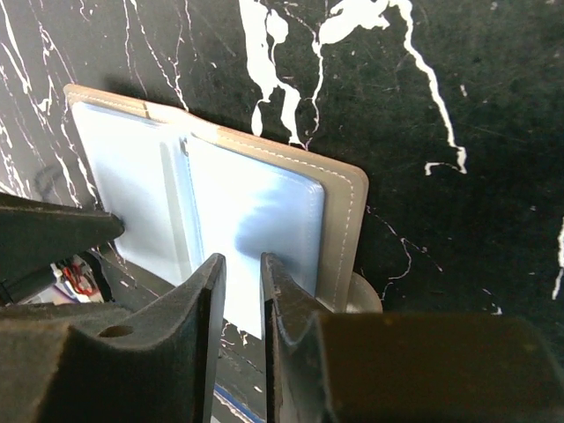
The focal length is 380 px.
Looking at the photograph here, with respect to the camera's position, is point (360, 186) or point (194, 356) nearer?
point (194, 356)

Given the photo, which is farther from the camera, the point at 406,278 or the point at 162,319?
the point at 406,278

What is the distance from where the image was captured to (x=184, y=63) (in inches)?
5.52

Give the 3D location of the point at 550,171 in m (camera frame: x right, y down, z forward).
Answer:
(0.058, -0.009, 0.086)

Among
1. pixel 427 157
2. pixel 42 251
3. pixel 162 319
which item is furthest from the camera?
pixel 42 251

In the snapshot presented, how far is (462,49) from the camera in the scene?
0.279 feet

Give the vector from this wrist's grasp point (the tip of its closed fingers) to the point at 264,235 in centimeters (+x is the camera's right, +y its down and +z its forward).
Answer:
(0.9, -0.9, 0.7)

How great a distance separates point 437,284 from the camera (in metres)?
0.118

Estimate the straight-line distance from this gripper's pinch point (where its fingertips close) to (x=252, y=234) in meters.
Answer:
0.016

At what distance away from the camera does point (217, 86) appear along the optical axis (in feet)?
0.445

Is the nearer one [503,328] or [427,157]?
[503,328]

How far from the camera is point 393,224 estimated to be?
0.118 meters

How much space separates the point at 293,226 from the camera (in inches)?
5.63

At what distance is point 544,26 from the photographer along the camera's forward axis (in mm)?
75

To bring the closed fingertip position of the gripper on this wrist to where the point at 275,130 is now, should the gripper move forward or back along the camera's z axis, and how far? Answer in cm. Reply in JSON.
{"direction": "back", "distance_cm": 1.9}

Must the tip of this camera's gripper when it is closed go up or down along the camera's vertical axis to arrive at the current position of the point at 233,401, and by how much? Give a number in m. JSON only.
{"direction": "down", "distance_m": 0.123}

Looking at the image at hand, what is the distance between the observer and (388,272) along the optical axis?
0.128m

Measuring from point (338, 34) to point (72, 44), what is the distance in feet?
0.487

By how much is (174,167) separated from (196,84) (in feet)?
0.147

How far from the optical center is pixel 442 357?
3.2 cm

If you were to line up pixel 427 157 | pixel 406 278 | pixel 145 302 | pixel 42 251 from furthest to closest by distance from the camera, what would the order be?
pixel 145 302 > pixel 42 251 > pixel 406 278 > pixel 427 157

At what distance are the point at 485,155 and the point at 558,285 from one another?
37mm

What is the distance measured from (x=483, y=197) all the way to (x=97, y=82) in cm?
17.7

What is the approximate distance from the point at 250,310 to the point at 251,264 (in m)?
0.032

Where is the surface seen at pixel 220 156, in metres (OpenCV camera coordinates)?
(-0.024, -0.022, 0.150)

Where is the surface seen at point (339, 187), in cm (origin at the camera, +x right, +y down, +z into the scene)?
(1.8, -0.8, 12.2)

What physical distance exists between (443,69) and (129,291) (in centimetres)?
30.4
